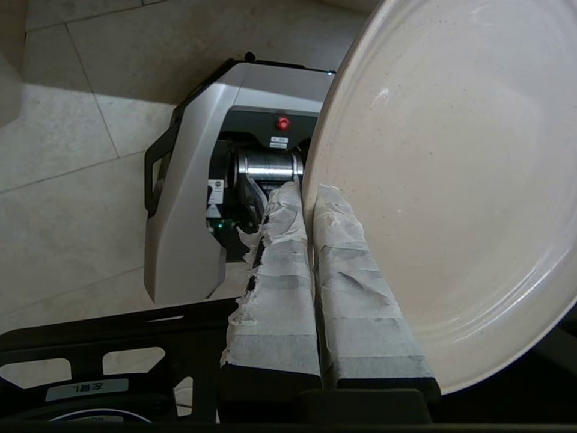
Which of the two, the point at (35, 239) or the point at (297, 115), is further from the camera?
the point at (35, 239)
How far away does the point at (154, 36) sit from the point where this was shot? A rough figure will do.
95 cm
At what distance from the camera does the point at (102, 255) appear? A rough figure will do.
110 cm
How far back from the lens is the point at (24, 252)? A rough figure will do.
102 cm
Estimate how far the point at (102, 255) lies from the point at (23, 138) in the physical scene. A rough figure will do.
37 cm
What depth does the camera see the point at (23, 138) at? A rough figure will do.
93 cm
